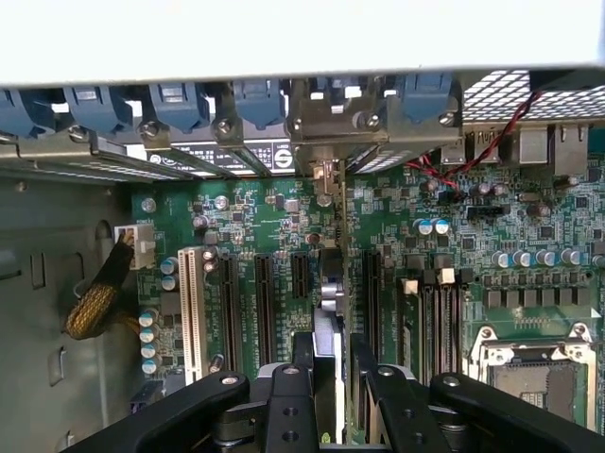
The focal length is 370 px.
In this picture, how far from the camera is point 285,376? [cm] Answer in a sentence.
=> I'd say 10.5 centimeters.
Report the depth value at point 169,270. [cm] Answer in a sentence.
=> Its depth is about 20.9 centimeters.
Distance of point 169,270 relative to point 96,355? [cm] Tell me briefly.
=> 5.5 centimeters
